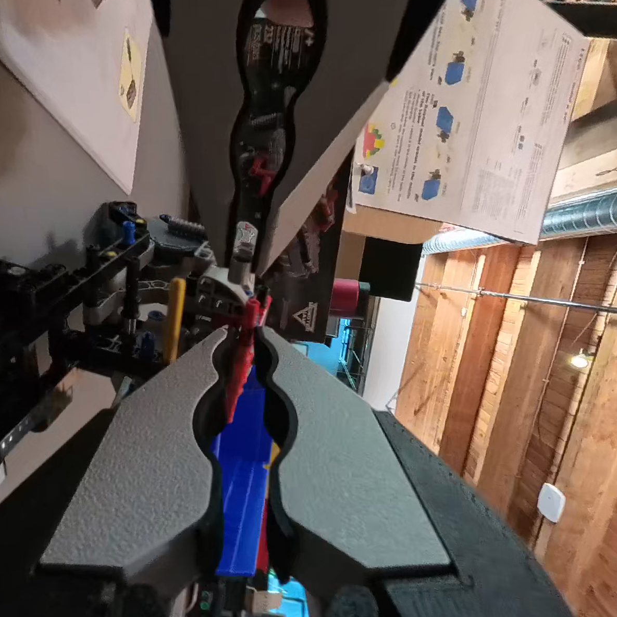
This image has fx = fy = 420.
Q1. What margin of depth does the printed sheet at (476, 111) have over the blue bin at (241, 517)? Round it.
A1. roughly 11 cm

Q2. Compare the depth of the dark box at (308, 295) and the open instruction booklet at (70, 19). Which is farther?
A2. the dark box

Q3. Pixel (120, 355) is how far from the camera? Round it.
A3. roughly 14 cm

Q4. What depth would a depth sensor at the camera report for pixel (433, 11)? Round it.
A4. roughly 12 cm

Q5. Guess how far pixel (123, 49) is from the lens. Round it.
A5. roughly 23 cm

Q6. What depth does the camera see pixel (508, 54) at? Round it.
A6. roughly 63 cm

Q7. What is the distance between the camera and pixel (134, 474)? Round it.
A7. roughly 7 cm

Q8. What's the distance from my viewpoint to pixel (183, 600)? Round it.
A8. roughly 56 cm

